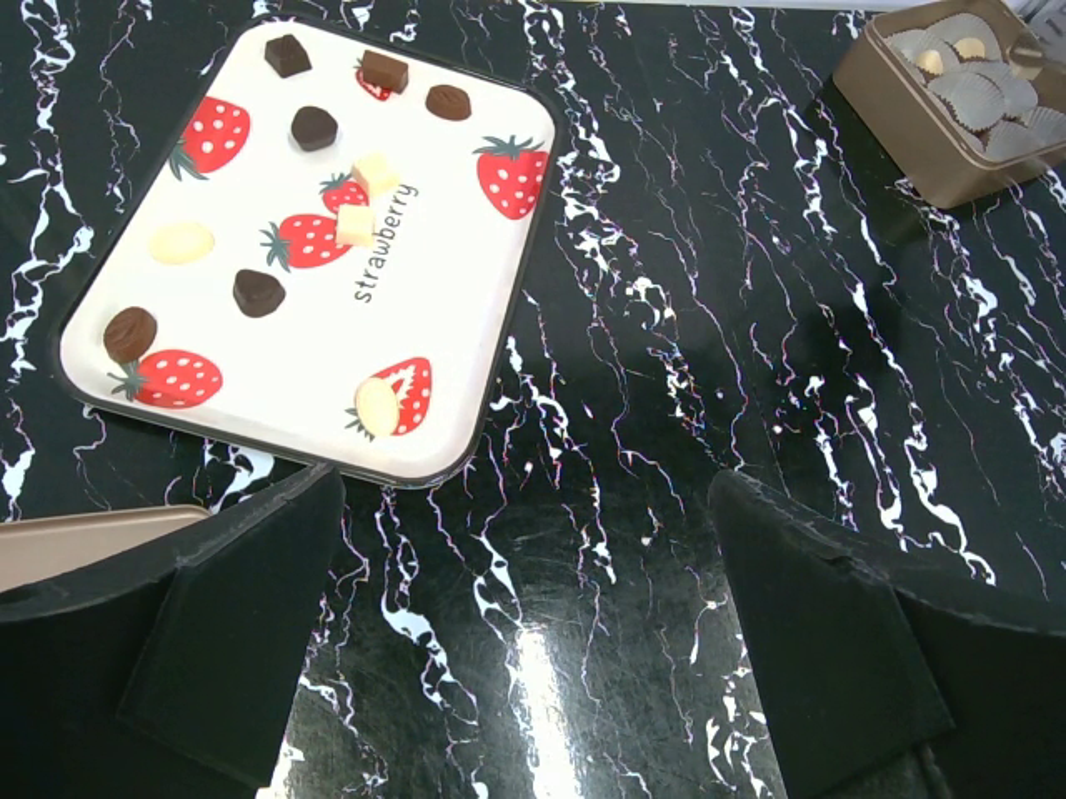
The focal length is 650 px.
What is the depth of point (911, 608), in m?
0.074
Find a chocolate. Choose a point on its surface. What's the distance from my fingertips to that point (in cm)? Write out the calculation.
Where the fingertips would meet: at (527, 490), depth ≈ 14.9 cm
Chocolate: at (130, 332), depth ≈ 40.1 cm
Forward = object depth − fingertip depth = 40.1 − 14.9 = 25.2 cm
Right of the fingertips ≈ -25.0 cm
Down from the fingertips ≈ -6.5 cm
Straight-line distance = √(forward² + right² + down²) = √(25.2² + (-25.0)² + (-6.5)²) = 36.1 cm
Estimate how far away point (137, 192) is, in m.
0.444
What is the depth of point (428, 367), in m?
0.436
